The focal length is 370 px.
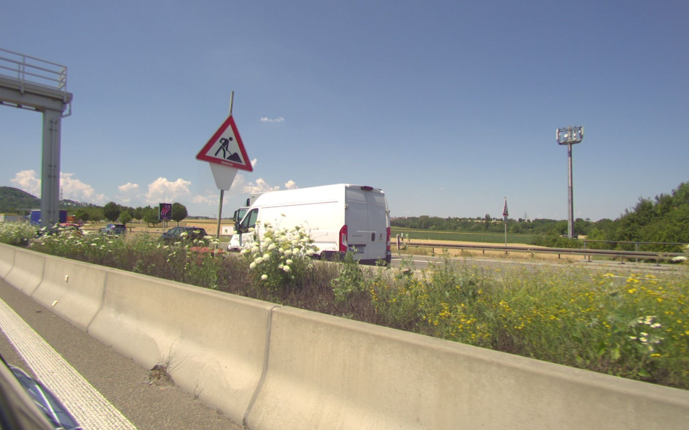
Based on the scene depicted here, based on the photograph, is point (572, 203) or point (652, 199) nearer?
point (652, 199)

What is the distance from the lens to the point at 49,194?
13.8 meters

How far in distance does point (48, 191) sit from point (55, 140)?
1950mm

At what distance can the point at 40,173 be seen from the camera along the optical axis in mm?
13889

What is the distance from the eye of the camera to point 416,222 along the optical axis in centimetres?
897

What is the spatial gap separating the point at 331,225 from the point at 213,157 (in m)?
3.14

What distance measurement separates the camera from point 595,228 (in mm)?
75529

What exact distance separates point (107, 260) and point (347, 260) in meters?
4.96

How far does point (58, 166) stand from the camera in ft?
46.1

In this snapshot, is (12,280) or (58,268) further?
(12,280)

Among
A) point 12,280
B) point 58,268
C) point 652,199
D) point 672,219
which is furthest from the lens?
point 652,199

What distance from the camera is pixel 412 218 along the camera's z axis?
8787 millimetres

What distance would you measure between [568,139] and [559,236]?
63.2ft

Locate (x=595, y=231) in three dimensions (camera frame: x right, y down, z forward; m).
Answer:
(50.04, 3.20, 74.77)

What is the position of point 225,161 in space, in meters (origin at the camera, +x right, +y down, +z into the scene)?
(-2.31, -1.01, 7.11)

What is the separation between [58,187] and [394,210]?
1362cm

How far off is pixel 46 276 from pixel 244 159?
4261 mm

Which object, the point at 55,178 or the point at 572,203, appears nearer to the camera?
the point at 55,178

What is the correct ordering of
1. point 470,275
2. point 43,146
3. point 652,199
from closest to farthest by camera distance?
1. point 470,275
2. point 43,146
3. point 652,199

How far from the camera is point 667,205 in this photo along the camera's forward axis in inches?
1298

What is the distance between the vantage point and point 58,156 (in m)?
14.1

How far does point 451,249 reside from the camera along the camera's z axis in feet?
12.2

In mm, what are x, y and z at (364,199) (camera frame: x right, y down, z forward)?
(455, -343, 8249)
